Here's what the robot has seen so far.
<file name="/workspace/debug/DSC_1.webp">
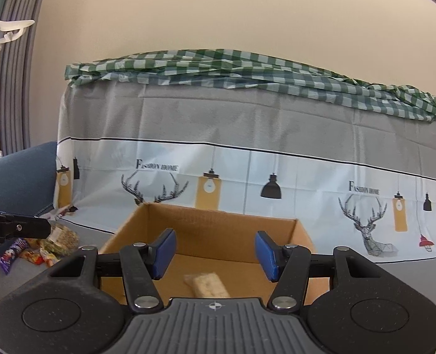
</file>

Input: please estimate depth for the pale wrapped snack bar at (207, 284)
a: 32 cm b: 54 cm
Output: a
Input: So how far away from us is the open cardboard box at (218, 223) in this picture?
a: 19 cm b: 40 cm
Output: b
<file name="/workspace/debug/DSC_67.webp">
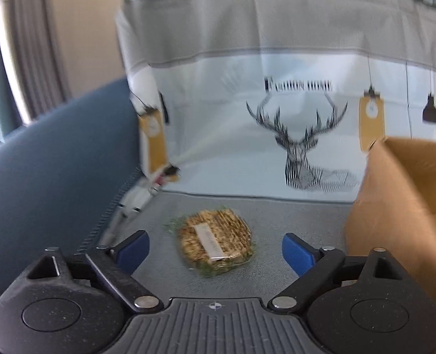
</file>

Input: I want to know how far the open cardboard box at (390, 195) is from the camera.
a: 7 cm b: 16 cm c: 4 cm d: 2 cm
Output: b
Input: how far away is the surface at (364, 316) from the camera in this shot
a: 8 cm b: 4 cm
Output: b
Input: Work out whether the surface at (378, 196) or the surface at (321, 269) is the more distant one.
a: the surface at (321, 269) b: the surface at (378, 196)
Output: b
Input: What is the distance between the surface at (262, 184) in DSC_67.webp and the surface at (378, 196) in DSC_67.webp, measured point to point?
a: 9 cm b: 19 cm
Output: b
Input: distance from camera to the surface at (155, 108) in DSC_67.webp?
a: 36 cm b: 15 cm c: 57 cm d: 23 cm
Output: a
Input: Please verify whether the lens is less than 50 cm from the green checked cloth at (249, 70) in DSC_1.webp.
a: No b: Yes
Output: a
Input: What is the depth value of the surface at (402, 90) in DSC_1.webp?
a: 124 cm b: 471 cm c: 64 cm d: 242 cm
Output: c
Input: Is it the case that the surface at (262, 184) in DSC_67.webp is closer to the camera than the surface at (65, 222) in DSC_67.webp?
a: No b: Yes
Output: a
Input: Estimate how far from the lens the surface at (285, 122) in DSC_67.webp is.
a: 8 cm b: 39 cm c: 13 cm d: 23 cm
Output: b
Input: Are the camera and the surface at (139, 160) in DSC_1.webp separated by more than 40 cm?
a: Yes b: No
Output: a
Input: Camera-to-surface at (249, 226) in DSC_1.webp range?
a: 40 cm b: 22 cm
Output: a
